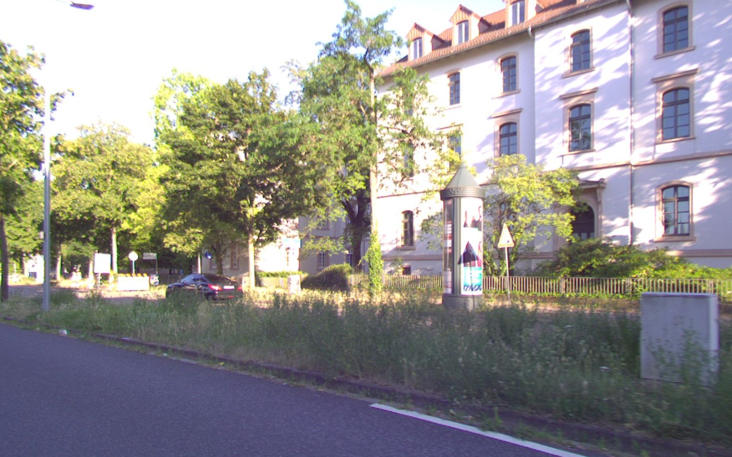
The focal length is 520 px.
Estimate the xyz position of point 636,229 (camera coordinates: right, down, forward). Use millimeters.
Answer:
(12185, 75, 23495)

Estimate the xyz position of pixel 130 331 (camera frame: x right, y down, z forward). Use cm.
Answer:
(-448, 190, 984)

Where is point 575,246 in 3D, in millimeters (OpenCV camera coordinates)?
(8911, 761, 22179)

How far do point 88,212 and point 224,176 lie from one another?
26.9 m

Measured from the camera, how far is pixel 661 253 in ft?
62.0

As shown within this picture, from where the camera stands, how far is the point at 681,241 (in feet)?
73.0

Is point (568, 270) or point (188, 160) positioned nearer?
point (568, 270)

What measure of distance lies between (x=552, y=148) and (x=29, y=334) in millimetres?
22959

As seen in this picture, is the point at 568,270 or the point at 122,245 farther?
the point at 122,245

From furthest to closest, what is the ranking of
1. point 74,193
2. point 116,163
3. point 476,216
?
point 116,163 > point 74,193 > point 476,216

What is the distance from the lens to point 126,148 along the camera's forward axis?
1916 inches

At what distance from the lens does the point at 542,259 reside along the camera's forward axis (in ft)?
84.6

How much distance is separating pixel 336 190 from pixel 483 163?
14.9 metres

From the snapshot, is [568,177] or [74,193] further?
[74,193]

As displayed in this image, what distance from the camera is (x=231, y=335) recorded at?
347 inches

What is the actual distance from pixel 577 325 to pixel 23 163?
18.8 m

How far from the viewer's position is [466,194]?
18846mm

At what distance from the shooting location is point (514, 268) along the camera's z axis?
22.8 m

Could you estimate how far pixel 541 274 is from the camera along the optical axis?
21.7m

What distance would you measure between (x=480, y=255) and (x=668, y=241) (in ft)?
31.4

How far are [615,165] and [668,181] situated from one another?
2249 mm

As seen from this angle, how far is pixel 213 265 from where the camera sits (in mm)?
48988

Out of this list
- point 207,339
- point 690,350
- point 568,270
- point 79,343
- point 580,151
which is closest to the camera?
point 690,350
